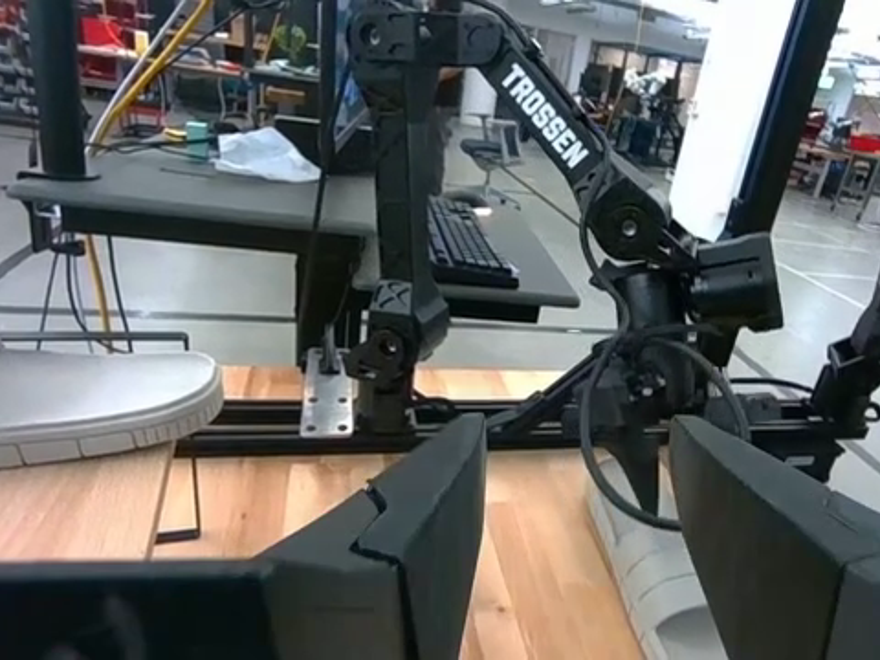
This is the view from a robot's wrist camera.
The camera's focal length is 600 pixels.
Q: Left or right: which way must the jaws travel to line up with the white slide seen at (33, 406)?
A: left
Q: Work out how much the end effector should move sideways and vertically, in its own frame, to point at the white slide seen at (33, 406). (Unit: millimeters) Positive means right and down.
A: -282, 92
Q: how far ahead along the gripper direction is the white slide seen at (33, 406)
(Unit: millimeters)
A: 193
